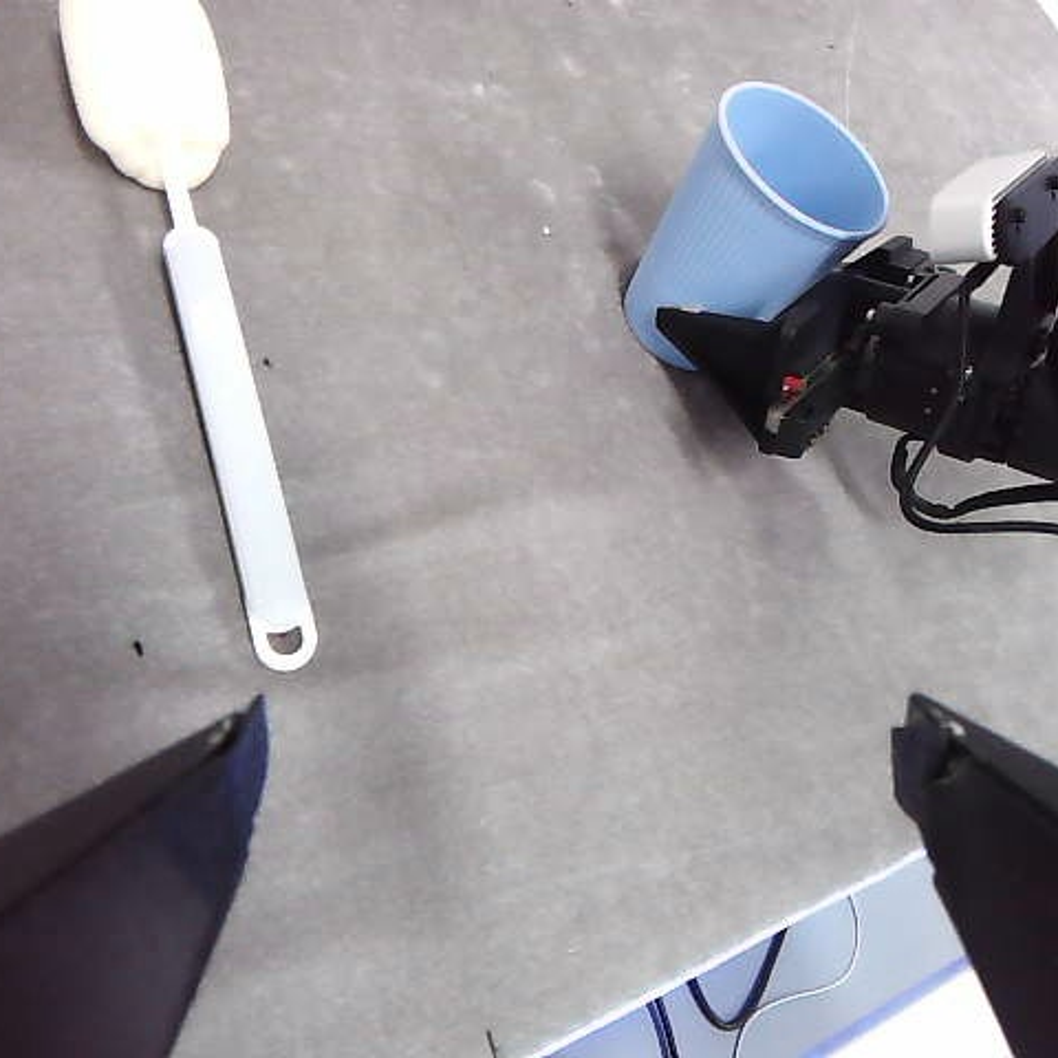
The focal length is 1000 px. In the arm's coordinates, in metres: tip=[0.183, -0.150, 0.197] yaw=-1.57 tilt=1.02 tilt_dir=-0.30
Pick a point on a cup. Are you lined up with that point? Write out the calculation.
Cup: pixel (768, 201)
Going straight down, the gripper lands at: (284, 983)
Offset right in the image ≈ 0.105 m
Offset up in the image ≈ 0.245 m
Image right, in the arm's axes = (cos(yaw), sin(yaw)) = (cos(-1.57), sin(-1.57)) = (0.001, -1.000)
Image up, in the arm's axes = (-sin(yaw), cos(yaw)) = (1.000, 0.001)
Move = offset right × image right + offset up × image up = 0.105 × (0.001, -1.000) + 0.245 × (1.000, 0.001) = (0.245, -0.105) m
New position = tip + move = (0.183, -0.150) + (0.245, -0.105) = (0.428, -0.255) m
Length of the move = √(0.245² + (-0.105)²) = 0.267 m
Lined up (within 0.02 m)? 0.267 ≥ 0.02, so no
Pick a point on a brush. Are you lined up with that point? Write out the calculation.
Brush: pixel (225, 417)
Going straight down, the gripper lands at: (284, 983)
Offset right in the image ≈ -0.052 m
Offset up in the image ≈ 0.166 m
Image right, in the arm's axes = (cos(yaw), sin(yaw)) = (cos(-1.57), sin(-1.57)) = (0.001, -1.000)
Image up, in the arm's axes = (-sin(yaw), cos(yaw)) = (1.000, 0.001)
Move = offset right × image right + offset up × image up = -0.052 × (0.001, -1.000) + 0.166 × (1.000, 0.001) = (0.166, 0.052) m
New position = tip + move = (0.183, -0.150) + (0.166, 0.052) = (0.349, -0.098) m
Length of the move = √(0.166² + 0.052²) = 0.174 m
Lined up (within 0.02 m)? 0.174 ≥ 0.02, so no
